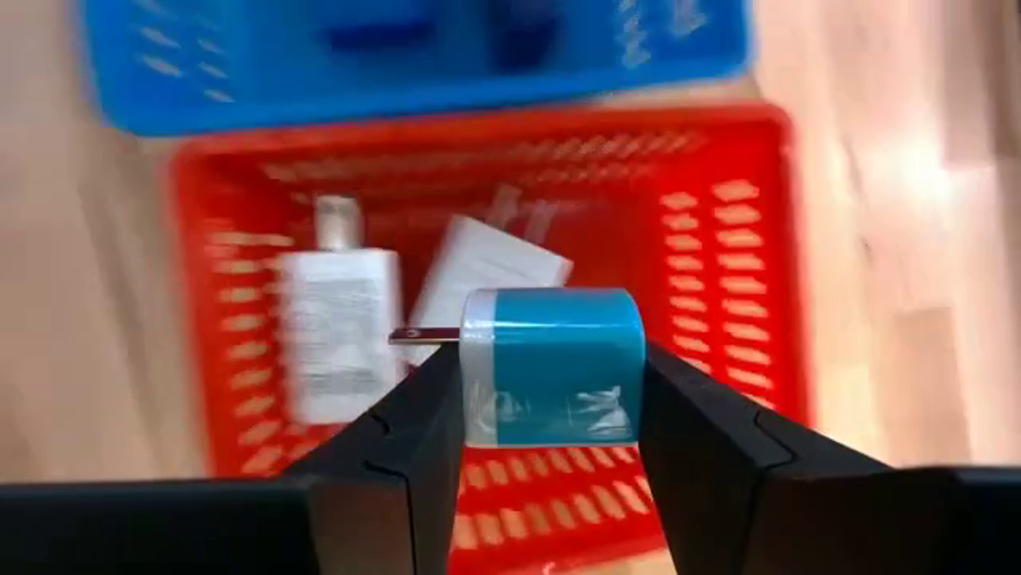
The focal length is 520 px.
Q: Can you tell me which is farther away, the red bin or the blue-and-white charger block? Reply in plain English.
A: It's the red bin.
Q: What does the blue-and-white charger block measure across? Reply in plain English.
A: About 3.3 centimeters across.
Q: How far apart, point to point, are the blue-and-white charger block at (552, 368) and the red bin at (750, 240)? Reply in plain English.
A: It's about 8.5 centimeters.
